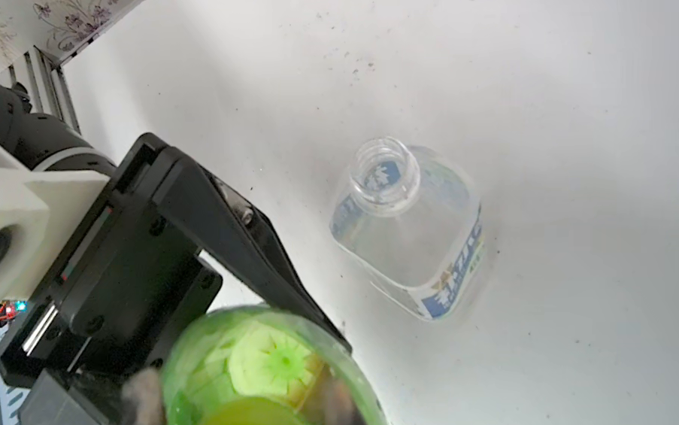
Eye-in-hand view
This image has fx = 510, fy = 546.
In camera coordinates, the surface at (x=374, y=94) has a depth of 464 millimetres.
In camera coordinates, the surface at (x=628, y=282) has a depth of 375 millimetres.
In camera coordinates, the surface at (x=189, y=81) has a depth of 531 millimetres.
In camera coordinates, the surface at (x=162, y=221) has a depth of 185 millimetres.
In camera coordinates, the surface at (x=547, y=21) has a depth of 445 millimetres.
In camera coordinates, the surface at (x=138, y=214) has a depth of 174 millimetres.
